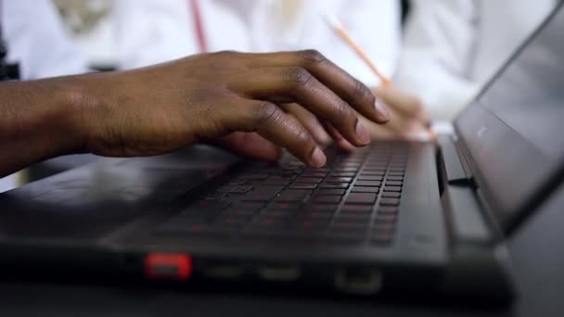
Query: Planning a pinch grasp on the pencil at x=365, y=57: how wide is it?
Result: approx. 7 mm
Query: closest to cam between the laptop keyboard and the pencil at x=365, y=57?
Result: the laptop keyboard
